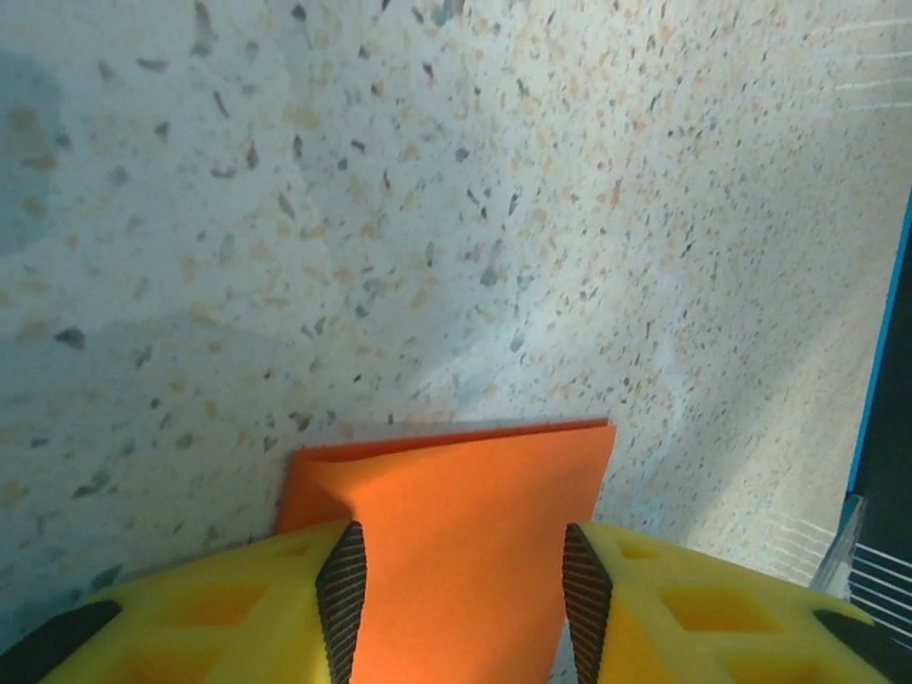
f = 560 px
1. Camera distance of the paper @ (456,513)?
Roughly 11.3 cm
